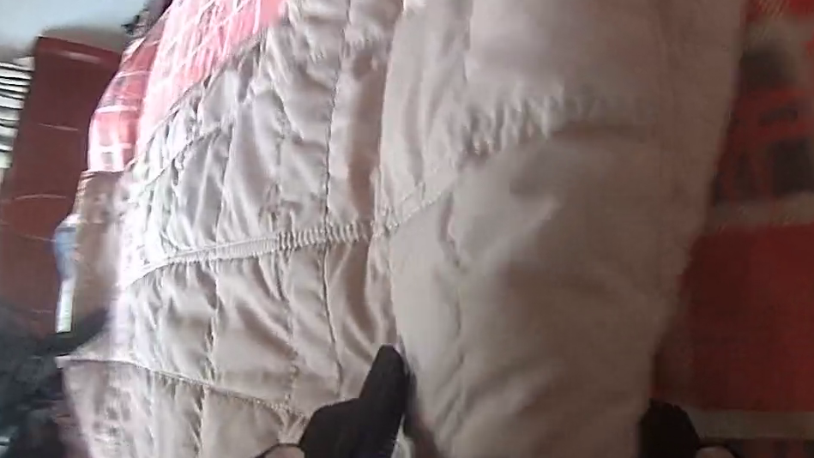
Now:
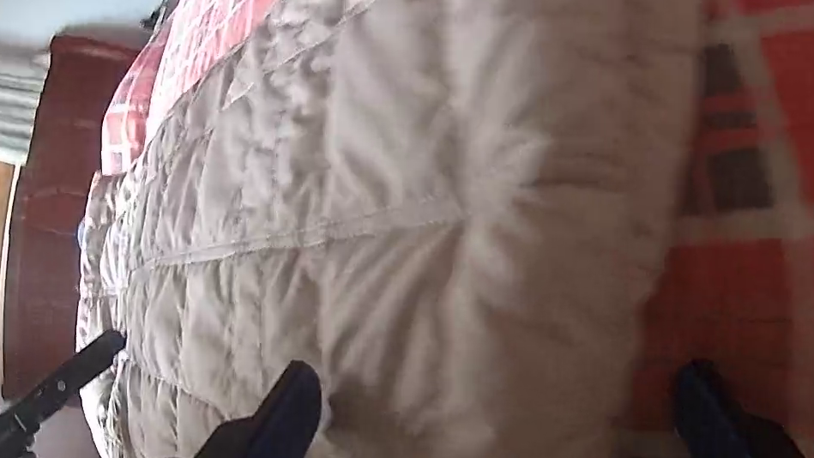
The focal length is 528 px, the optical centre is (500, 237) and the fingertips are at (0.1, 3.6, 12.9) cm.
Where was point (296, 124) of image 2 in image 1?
[351, 117]
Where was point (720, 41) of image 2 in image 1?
[767, 44]
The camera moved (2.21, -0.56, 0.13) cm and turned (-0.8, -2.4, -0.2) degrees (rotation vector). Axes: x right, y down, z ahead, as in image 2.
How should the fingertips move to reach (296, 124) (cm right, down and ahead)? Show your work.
In image 1: (351, 117)
Lens distortion: too large to triangulate
Estimated depth ≈ 16.3 cm
Right of the camera ≈ -6.8 cm
Down from the camera ≈ -3.8 cm
From the fingertips = (right, down, depth) - fingertips = (-6.8, -3.8, 16.3) - (0.1, 3.6, 12.9) = (-6.9, -7.4, 3.4) cm
Between the fingers? no
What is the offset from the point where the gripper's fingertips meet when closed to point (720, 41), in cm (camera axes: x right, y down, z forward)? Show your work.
In image 1: (767, 44)
Lens distortion: too large to triangulate
Estimated depth ≈ 11.1 cm
Right of the camera ≈ 5.2 cm
Down from the camera ≈ -4.7 cm
From the fingertips = (right, down, depth) - fingertips = (5.2, -4.7, 11.1) - (0.1, 3.6, 12.9) = (5.1, -8.3, -1.8) cm
Between the fingers? no
